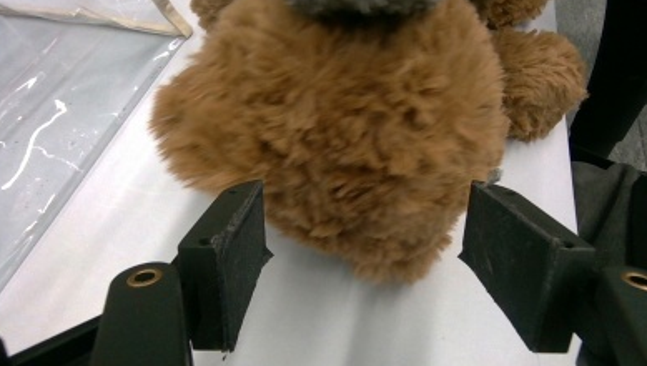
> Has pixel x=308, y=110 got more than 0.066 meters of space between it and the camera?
yes
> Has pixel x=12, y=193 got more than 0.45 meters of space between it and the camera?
no
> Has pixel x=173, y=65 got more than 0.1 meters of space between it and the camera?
yes
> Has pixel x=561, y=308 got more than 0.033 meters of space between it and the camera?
yes
